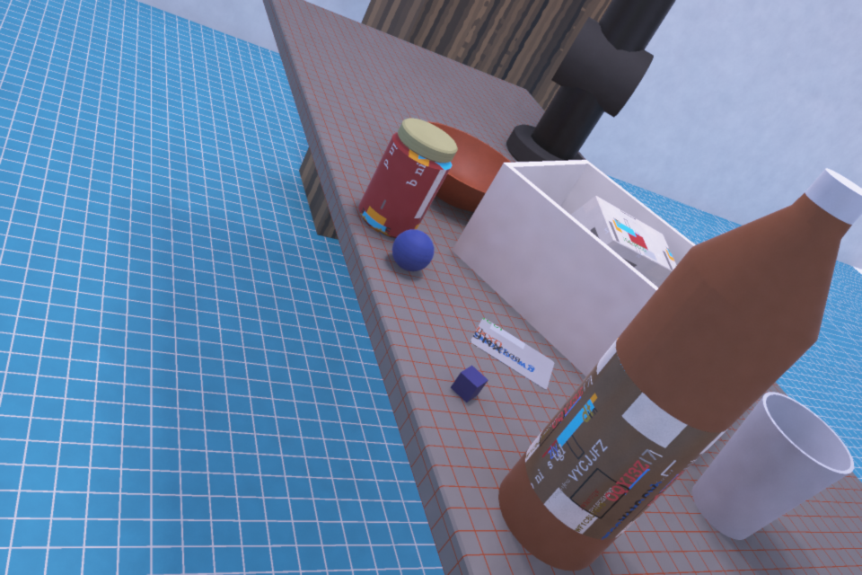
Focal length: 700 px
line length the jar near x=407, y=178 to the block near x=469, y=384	23.5 centimeters
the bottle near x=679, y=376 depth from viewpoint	41.3 centimeters
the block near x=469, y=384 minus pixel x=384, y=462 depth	-87.3 centimeters
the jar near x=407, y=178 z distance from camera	71.6 centimeters
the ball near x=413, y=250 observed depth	69.6 centimeters
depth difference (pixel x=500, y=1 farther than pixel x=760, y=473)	114.2 centimeters
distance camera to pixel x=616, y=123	368.7 centimeters
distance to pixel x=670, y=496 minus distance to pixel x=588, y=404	17.0 centimeters
